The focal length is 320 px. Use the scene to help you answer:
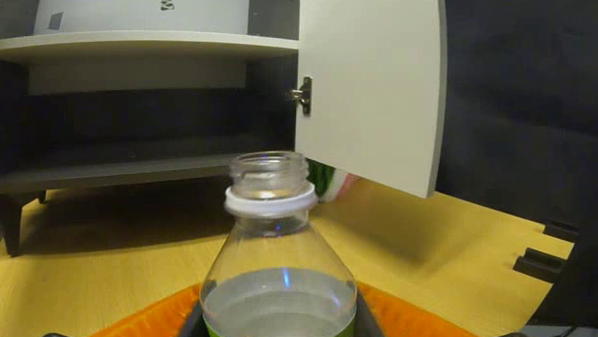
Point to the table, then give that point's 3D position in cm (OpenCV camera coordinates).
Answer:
(50, 286), at (-31.5, 18.1, 27.7)

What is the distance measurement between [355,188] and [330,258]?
24.71 inches

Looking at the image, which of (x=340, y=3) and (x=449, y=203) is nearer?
(x=340, y=3)

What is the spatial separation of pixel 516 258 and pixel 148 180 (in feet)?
1.839

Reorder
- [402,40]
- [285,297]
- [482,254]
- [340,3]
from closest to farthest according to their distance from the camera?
[285,297] → [402,40] → [340,3] → [482,254]

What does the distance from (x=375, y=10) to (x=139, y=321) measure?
0.373 metres

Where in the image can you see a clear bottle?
(280, 329)

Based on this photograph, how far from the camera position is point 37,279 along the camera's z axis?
0.281m

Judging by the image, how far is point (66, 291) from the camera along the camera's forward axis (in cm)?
28.0

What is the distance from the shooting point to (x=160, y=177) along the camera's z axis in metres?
0.381

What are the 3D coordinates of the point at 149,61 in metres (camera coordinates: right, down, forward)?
(-0.306, -0.246, 0.547)

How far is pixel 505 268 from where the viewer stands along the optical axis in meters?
0.387

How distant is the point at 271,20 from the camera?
1.783 feet

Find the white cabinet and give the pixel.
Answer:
(147, 45)

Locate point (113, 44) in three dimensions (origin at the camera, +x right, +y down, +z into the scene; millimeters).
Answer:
(-241, -182, 321)

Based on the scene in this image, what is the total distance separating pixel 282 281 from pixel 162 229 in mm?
453

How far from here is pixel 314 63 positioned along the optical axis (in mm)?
419

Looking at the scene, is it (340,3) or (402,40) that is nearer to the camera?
(402,40)

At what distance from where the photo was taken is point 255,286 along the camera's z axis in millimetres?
97

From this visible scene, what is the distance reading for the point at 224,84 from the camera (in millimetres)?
651
